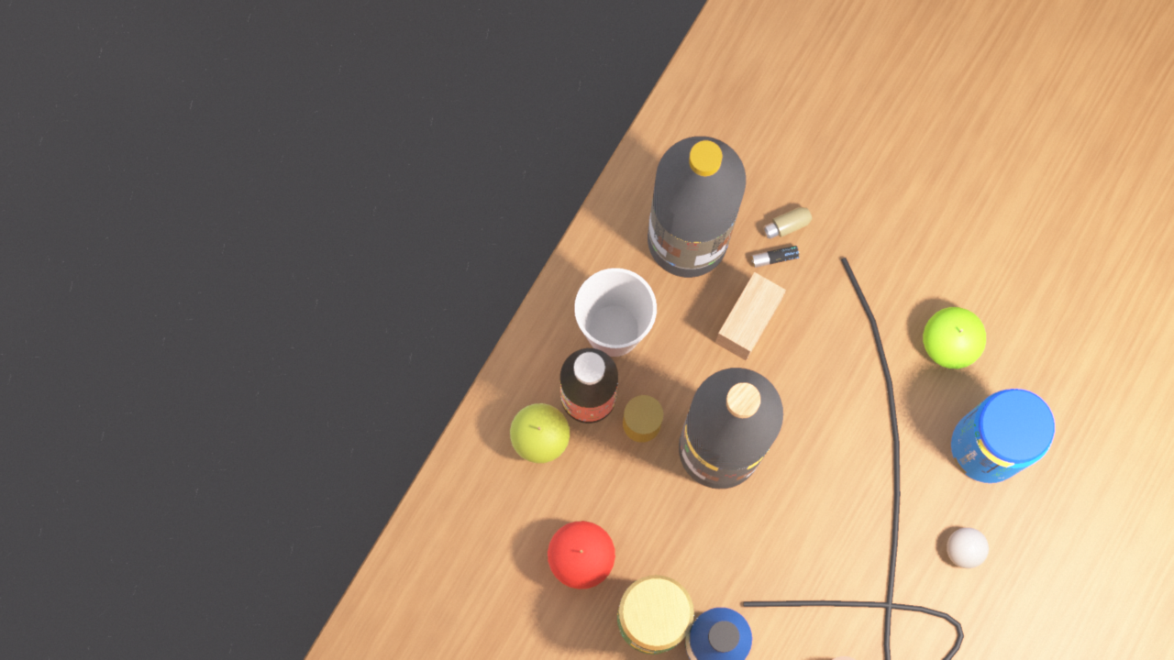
How far back from the lens is the bottle at x=719, y=636 (m)? ~1.93 metres
From the bottle at x=719, y=636, how far is the plug at x=788, y=223 (m)? ~0.47 metres
Can I get the width of the can at x=655, y=614 (m)? ~0.08 metres
